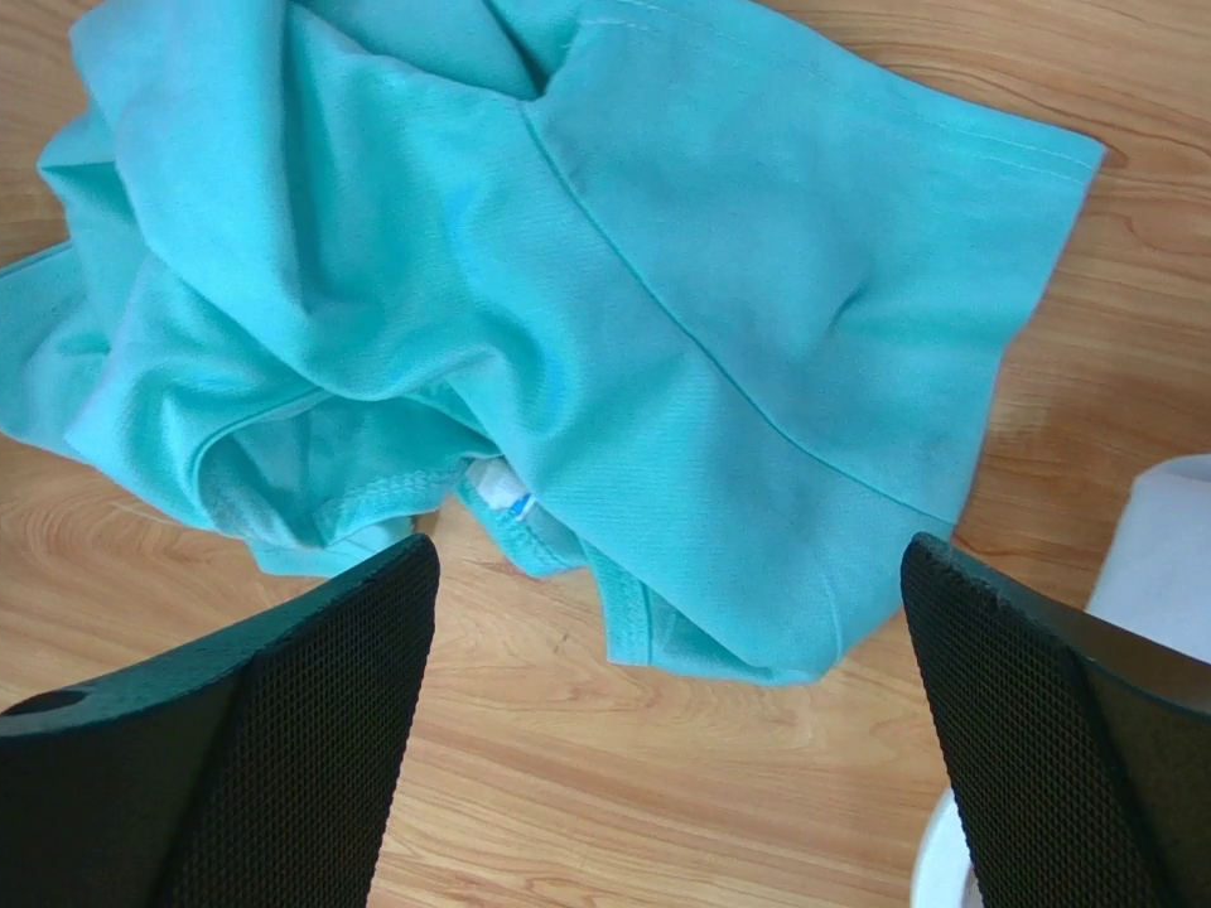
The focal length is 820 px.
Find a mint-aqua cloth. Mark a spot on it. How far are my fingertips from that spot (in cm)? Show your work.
Where the fingertips would meet: at (673, 545), depth: about 14.9 cm
Mint-aqua cloth: at (572, 260), depth: about 24.0 cm
Forward = object depth - fingertip depth = 24.0 - 14.9 = 9.1 cm
Right of the fingertips: about -3.0 cm
Down from the fingertips: about -7.4 cm
Distance = sqrt(forward^2 + right^2 + down^2) = sqrt(9.1^2 + (-3.0)^2 + (-7.4)^2) = 12.1 cm
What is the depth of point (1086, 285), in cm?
25.2
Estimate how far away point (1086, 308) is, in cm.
25.3
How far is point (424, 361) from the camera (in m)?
0.25
